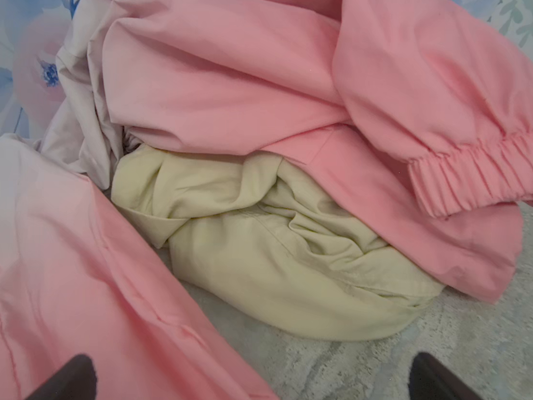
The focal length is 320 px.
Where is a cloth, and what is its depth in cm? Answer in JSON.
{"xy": [261, 238], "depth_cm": 20.6}
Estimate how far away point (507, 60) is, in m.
0.169
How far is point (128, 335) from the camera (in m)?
0.140
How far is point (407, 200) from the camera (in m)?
0.184
